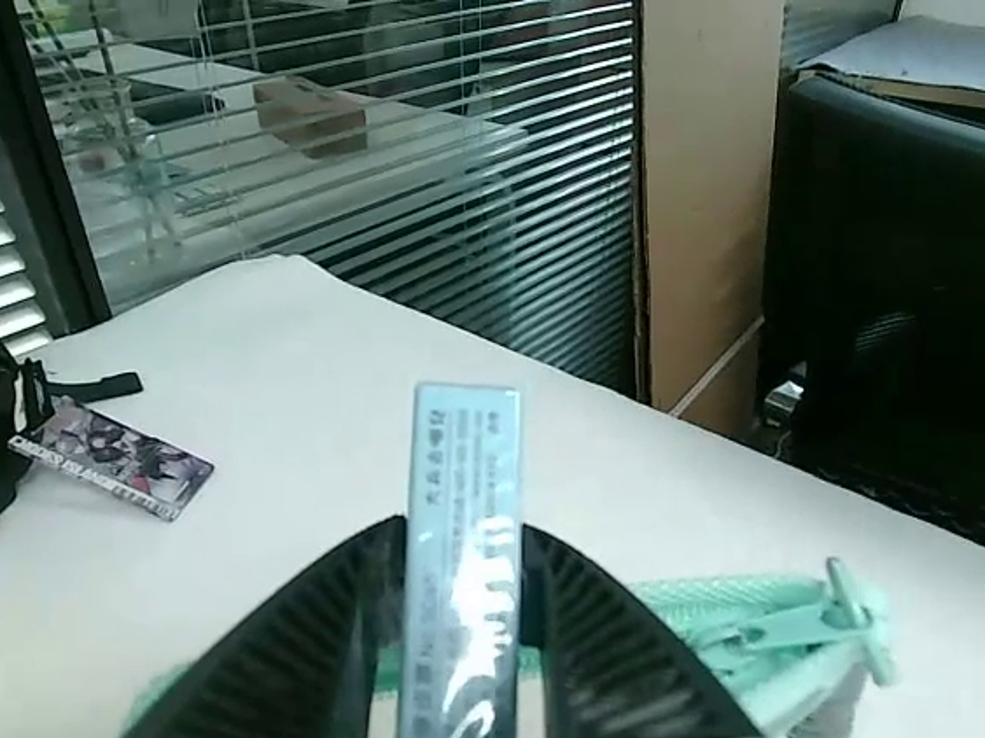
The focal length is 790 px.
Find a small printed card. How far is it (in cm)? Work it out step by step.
Position in the image: (114, 459)
Endpoints: (44, 424), (194, 494)
Span in the image = √((194 - 44)² + (494 - 424)²) = 166 px
Actual span ≈ 9.2 cm
Depth = focal length × actual span / span in the image = 790 × 9.2 / 166 = 43.8 cm
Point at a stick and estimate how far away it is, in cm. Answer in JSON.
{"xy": [462, 523], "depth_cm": 12.6}
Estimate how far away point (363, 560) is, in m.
0.120
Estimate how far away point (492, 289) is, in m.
1.004
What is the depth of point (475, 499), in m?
0.127
